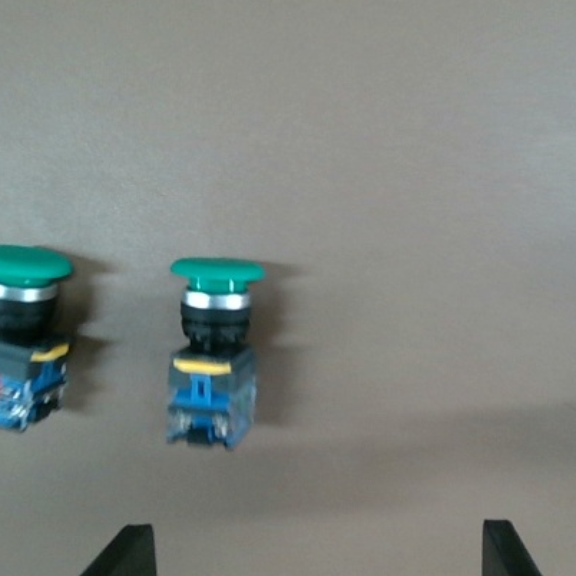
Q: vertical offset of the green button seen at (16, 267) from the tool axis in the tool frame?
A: 3.2 in up in the tool frame.
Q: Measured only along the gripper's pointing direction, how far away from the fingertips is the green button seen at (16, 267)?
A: Around 3.0 in forward.
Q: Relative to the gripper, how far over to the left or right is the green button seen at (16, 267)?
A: Roughly 5.3 in to the left.
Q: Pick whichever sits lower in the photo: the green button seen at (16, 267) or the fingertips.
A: The fingertips are lower in the photo.
